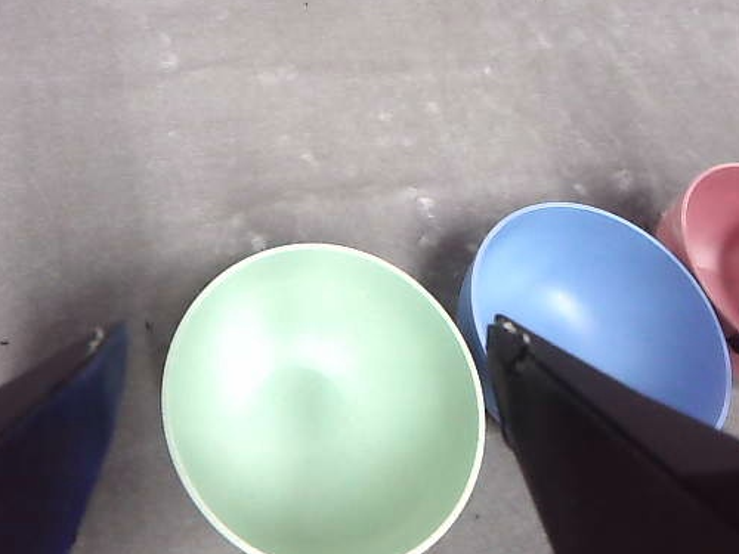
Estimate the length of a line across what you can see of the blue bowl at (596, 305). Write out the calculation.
True span ≈ 14.7 cm
Edge pixels: (464, 278), (722, 330)
Apparent span = √((722 − 464)² + (330 − 278)²) = 263 px
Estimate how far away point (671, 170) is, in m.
0.535
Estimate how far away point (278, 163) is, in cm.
45.8
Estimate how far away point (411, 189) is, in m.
0.470
